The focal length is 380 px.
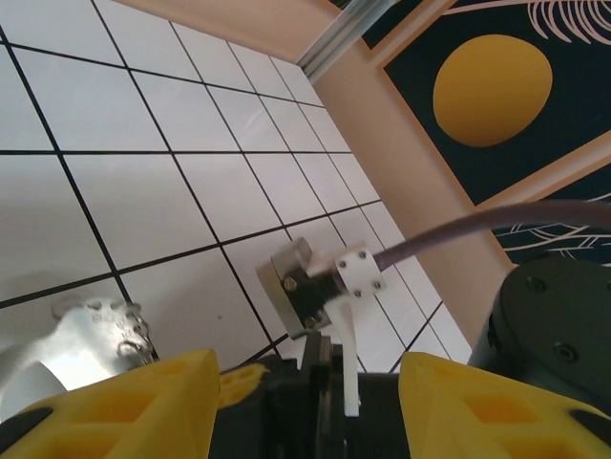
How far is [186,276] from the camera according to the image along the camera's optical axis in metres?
0.30

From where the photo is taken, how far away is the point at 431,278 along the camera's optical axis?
28.20 inches

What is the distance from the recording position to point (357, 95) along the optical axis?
74.1 cm

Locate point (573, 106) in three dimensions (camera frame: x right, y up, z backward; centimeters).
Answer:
(40.9, 18.9, -56.7)

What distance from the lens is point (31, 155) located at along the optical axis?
0.26m

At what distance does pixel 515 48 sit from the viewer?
0.59 meters

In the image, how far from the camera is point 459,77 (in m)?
0.64

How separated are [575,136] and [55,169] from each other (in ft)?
2.21

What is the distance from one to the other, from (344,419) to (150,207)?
23.2 centimetres

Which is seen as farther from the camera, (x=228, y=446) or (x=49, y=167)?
(x=49, y=167)

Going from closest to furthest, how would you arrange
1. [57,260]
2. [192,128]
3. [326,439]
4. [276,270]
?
[326,439] < [276,270] < [57,260] < [192,128]

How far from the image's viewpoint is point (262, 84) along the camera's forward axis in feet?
1.83

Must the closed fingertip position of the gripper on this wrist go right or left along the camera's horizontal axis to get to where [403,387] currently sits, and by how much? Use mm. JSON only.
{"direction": "right", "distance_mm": 23}

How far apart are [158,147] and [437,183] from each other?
51.2cm

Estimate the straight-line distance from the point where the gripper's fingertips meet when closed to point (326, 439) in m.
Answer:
0.07

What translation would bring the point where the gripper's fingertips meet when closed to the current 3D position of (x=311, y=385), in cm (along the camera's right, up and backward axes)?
(0.2, -3.3, -7.1)

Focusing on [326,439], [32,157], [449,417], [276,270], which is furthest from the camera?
[32,157]

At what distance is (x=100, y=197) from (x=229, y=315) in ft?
0.44

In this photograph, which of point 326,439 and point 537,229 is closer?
point 326,439

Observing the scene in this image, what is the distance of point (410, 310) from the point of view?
53.8cm

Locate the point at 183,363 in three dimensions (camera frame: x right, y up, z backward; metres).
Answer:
(-0.026, -0.029, -0.082)

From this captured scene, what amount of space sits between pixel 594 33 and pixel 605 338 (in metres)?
0.62

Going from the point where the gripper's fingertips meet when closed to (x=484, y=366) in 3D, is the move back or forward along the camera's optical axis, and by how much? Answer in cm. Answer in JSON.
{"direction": "forward", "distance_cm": 4.8}

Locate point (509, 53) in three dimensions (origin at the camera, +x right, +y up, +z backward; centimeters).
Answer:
(32.9, 28.5, -59.8)

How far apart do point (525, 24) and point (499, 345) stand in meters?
0.64

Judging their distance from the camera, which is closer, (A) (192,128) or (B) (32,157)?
(B) (32,157)

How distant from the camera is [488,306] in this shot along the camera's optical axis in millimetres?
677
